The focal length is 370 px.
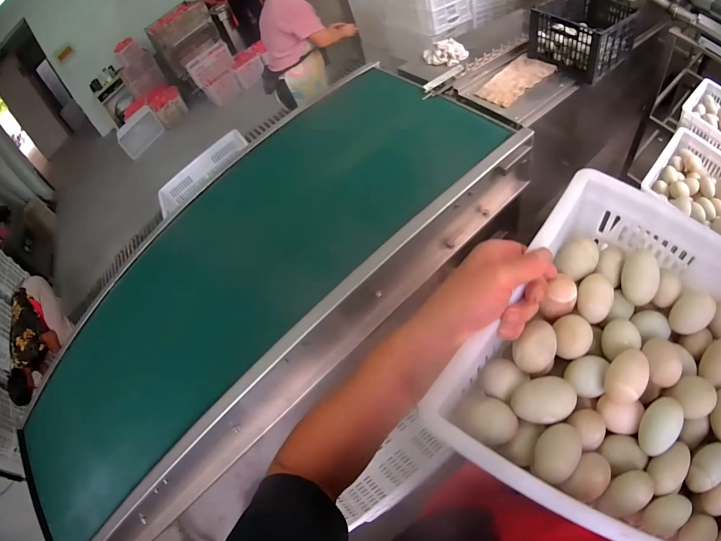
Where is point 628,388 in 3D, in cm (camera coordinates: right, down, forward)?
(23.9, 11.2, 26.0)

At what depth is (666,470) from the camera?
219 millimetres

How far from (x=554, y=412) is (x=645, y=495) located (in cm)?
13.1

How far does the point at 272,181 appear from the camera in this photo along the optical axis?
1214mm

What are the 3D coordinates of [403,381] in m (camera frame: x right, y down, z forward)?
(0.035, 0.095, 0.308)

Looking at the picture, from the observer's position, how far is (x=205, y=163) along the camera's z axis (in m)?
1.573

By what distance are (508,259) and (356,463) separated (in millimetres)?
257

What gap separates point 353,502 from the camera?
1.130m

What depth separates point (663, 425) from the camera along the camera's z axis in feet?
0.759

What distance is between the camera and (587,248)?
0.346 meters

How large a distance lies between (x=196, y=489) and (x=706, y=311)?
4.241ft

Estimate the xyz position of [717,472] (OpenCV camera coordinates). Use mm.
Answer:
(319, 201, 182)

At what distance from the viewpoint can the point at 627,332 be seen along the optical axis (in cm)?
29.5

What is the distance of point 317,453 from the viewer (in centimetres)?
32.7

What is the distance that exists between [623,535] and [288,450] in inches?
12.69

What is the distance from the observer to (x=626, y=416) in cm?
26.0
